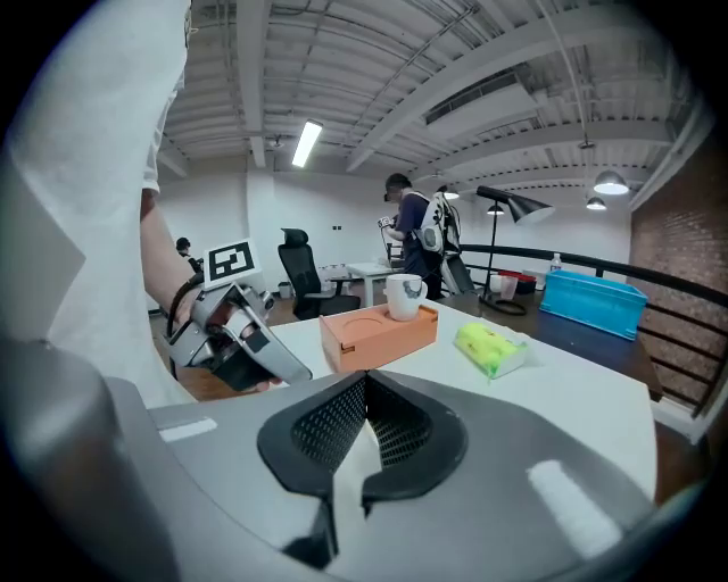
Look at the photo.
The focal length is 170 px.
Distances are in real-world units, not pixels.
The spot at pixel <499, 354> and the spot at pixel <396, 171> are 5131 millimetres apart.
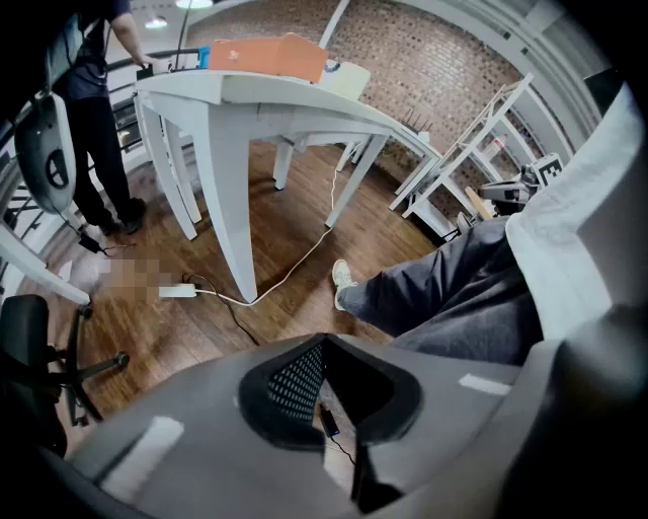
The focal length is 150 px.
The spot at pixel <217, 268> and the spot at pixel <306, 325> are 584 millimetres apart.
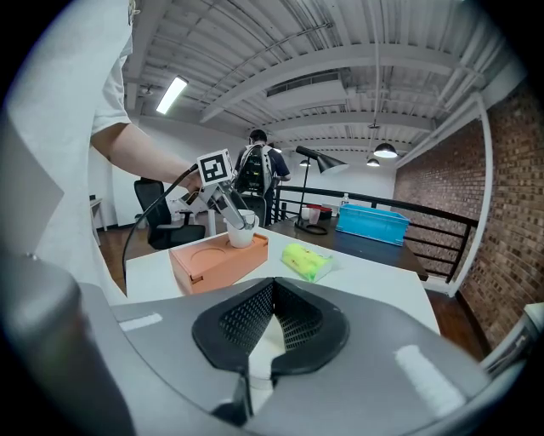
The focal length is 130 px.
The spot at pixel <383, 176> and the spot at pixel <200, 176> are 6049 millimetres apart.
